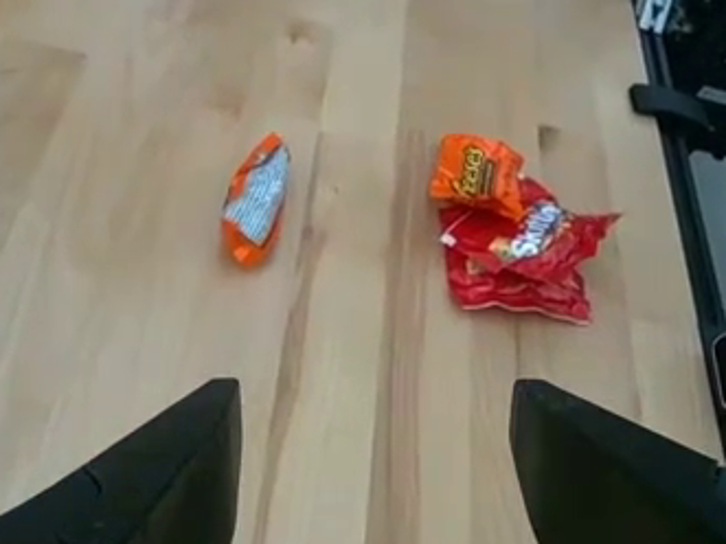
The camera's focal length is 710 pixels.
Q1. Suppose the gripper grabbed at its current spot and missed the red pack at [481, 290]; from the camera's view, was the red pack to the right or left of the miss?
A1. Right.

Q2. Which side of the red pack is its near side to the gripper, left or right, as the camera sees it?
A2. Left.

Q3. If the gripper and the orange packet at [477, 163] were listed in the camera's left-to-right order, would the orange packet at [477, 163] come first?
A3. No.

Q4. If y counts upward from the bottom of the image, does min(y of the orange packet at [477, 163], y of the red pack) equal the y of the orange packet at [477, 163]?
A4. No.

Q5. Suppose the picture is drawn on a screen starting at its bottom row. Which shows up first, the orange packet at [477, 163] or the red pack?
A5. The red pack.

